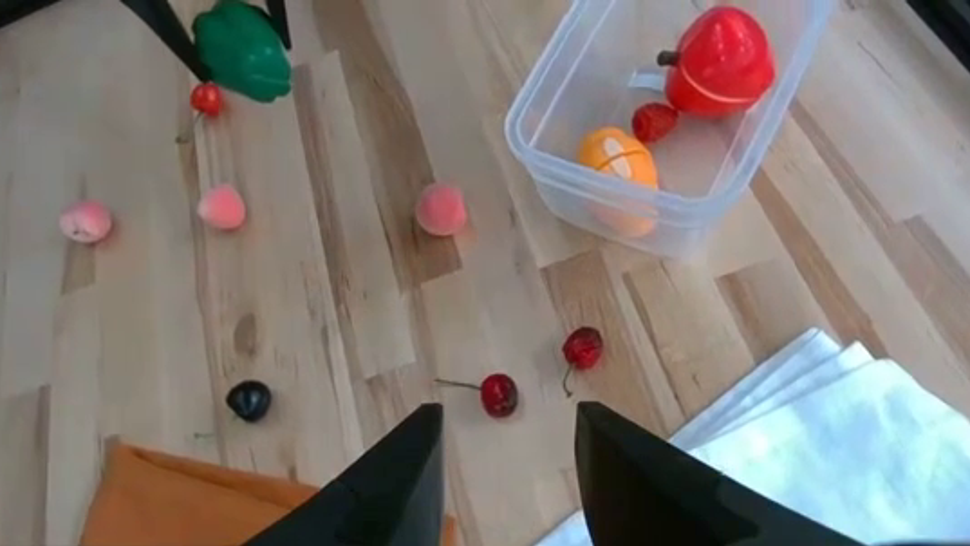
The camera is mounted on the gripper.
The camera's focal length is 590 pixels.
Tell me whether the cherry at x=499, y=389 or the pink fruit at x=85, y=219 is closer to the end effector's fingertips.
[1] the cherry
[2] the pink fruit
[1]

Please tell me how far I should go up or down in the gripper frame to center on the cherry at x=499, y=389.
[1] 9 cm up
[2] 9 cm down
[2]

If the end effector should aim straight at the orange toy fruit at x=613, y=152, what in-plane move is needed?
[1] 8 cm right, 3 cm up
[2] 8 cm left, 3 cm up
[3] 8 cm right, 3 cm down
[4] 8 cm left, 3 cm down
[1]

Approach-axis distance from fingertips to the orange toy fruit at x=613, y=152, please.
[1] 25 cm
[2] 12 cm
[1]

